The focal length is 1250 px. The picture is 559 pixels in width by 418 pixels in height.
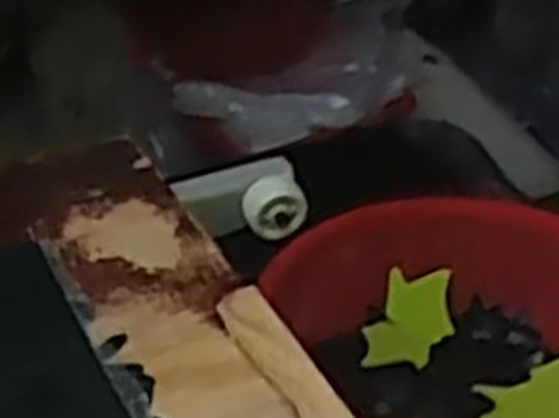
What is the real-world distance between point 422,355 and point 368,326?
64 millimetres

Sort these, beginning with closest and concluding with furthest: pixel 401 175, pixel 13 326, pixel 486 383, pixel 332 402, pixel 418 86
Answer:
pixel 332 402
pixel 13 326
pixel 486 383
pixel 401 175
pixel 418 86

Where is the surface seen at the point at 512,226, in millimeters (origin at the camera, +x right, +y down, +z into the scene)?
(246, 18, 1323)

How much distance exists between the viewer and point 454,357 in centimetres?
129.6

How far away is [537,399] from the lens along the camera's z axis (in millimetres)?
1216

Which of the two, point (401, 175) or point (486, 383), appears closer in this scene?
point (486, 383)

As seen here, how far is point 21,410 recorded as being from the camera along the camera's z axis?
64.8cm

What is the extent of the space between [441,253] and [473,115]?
0.868 meters

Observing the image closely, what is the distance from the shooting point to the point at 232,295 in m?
0.712

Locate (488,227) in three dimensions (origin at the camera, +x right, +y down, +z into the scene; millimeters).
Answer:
(220, 20, 1321)

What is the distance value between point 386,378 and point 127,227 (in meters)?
0.534

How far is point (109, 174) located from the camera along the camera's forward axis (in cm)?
84.1

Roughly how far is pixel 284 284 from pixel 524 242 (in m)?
0.256

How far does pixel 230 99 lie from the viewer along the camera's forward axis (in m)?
1.943

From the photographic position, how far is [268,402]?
657mm

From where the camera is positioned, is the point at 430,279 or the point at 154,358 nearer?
the point at 154,358

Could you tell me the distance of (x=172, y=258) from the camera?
0.758 meters

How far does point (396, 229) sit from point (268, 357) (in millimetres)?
671

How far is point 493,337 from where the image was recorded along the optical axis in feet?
4.358

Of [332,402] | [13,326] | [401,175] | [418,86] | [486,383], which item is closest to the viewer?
[332,402]

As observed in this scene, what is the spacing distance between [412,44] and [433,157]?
0.617m

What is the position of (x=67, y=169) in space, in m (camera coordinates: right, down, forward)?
(-0.142, -0.027, 0.839)

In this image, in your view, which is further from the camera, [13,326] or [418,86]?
[418,86]
